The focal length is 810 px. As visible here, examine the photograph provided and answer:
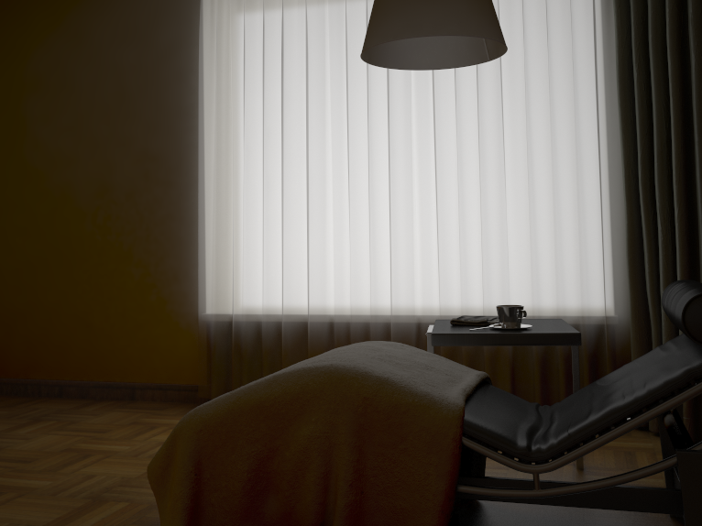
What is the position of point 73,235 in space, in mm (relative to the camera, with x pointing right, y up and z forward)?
(-1585, 160, 4599)

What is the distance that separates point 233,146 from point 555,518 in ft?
8.25

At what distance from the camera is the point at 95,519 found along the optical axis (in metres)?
2.56

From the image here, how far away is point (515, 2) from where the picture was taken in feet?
12.4

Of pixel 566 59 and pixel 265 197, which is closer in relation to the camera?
pixel 566 59

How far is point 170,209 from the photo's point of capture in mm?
4420

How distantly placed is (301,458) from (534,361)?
1911mm

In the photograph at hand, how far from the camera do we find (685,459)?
1.91 metres

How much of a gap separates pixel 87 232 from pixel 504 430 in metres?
3.15

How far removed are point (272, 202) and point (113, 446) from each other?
1.42 metres

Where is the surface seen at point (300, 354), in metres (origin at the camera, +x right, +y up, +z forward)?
(-0.26, -0.46, 4.15)

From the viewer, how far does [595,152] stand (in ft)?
12.2

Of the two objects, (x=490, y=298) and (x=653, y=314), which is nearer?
(x=653, y=314)

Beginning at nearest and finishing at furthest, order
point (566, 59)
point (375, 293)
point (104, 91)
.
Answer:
point (566, 59) < point (375, 293) < point (104, 91)

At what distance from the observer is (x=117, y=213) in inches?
178

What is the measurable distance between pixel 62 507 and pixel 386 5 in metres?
1.89

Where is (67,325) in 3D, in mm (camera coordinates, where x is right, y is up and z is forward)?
(-1615, -355, 4623)

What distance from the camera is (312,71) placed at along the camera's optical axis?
4067mm

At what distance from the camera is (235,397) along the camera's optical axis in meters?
2.24

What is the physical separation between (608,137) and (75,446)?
2.71 metres

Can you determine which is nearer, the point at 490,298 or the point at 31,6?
the point at 490,298

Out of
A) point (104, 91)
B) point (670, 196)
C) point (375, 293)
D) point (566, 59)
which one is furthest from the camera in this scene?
point (104, 91)

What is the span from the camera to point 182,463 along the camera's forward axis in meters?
2.25
